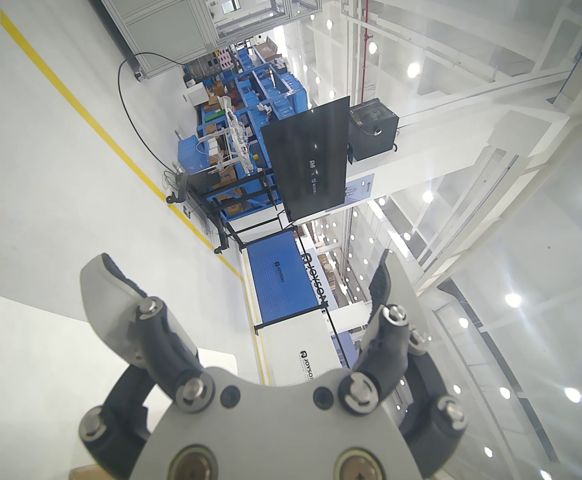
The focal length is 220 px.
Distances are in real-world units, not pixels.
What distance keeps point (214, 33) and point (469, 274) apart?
5.453 meters

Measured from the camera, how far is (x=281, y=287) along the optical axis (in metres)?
3.440

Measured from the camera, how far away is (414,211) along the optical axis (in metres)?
4.520

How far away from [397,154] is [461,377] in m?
4.954

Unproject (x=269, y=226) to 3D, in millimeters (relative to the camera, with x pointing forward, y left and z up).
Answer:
(3663, 137, 299)

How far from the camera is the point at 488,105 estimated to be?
280.4cm

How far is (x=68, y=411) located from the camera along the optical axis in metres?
0.262

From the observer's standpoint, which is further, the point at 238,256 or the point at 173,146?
the point at 238,256

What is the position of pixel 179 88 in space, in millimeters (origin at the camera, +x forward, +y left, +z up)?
(3557, 1669, 2634)

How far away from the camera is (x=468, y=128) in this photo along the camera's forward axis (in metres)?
3.003

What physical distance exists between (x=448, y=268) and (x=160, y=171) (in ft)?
16.945

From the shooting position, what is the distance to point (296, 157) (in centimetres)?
214.0

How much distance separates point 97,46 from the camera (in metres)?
1.569

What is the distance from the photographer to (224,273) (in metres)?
2.843

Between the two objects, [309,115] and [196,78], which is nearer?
[309,115]

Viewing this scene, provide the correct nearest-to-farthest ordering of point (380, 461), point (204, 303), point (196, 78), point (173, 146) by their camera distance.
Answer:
point (380, 461)
point (204, 303)
point (173, 146)
point (196, 78)

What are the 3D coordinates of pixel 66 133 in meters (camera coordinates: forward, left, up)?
(1.109, 1.164, 0.610)

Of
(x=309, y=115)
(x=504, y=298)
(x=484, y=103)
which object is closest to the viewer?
(x=309, y=115)

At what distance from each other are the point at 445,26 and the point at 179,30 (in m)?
3.601

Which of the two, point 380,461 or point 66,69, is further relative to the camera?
point 66,69

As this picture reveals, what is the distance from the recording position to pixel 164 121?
2506 mm

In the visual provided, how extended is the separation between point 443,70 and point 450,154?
1320 mm

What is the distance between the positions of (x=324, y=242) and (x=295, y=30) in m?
5.518
